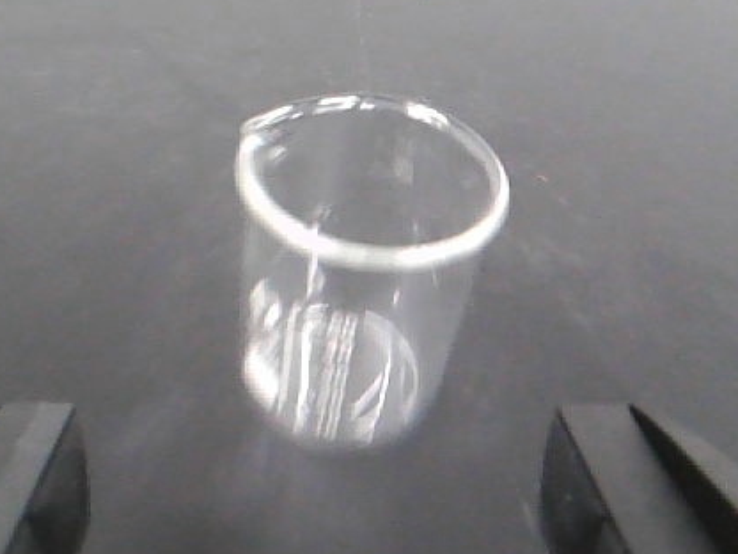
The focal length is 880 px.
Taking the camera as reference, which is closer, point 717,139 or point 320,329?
point 320,329

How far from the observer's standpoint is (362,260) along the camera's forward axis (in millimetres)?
183

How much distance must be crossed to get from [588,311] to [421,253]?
0.191ft

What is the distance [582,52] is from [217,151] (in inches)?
5.79

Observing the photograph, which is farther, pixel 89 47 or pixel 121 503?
pixel 89 47

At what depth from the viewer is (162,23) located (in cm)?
30.1

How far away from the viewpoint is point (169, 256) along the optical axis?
8.72 inches

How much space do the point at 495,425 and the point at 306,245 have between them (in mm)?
58

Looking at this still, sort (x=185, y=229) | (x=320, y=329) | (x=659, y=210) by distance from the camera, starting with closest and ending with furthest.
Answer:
(x=320, y=329) → (x=185, y=229) → (x=659, y=210)

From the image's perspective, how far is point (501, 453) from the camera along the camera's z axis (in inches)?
7.56

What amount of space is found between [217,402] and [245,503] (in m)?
0.025

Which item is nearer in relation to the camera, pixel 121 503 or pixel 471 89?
pixel 121 503

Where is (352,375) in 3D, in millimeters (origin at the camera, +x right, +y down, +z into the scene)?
(-4, 22, 200)

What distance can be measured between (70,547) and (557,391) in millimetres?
128

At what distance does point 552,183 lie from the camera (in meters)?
0.264

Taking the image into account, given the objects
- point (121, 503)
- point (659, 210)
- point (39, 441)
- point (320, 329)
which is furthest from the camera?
point (659, 210)

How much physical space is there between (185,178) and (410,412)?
0.317ft

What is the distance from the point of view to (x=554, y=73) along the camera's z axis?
310 millimetres

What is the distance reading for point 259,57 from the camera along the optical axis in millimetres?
294

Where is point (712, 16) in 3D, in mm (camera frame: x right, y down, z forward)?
(136, -104, 356)

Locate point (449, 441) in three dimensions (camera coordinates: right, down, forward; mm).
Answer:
(17, 35, 192)

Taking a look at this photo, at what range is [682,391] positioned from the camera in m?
0.212

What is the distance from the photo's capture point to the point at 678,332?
0.226 meters
